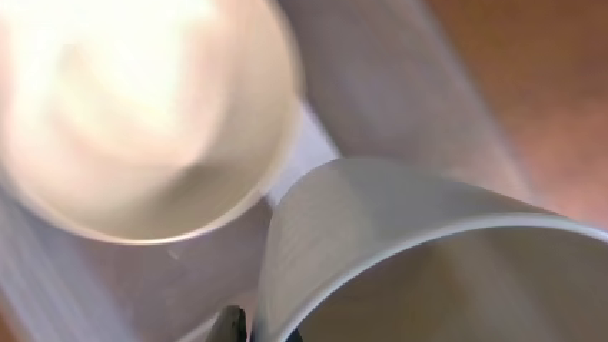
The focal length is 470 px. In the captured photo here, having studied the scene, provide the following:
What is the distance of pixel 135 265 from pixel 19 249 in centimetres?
8.3

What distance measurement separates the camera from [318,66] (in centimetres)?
40.4

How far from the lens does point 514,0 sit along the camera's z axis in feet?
1.567

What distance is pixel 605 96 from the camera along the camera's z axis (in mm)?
500

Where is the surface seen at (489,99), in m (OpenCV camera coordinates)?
(0.174, -0.068, 0.456)

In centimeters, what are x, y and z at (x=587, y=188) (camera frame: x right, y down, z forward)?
(27.5, 1.7, 48.0)

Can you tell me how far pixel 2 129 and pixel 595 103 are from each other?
530mm

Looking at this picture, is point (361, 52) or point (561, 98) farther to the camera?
point (561, 98)

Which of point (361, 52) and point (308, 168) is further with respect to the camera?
point (361, 52)

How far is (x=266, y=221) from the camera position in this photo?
37.6cm

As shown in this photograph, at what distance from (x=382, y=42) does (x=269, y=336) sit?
0.387m

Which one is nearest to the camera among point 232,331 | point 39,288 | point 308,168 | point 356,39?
point 232,331

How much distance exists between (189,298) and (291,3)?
0.260 m

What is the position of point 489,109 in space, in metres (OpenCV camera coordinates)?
(0.174, -0.058, 0.455)

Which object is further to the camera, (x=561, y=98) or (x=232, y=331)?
(x=561, y=98)

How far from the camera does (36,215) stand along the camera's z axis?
323 mm

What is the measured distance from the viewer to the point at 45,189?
0.273 meters

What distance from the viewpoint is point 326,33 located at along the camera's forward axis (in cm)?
41.0

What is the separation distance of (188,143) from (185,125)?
14 millimetres

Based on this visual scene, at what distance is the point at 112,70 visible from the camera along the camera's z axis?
0.322 metres

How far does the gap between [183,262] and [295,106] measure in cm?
14.7

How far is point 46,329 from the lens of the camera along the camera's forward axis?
1.042ft

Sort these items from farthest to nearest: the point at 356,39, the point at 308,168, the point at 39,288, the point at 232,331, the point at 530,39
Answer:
the point at 530,39 → the point at 356,39 → the point at 308,168 → the point at 39,288 → the point at 232,331
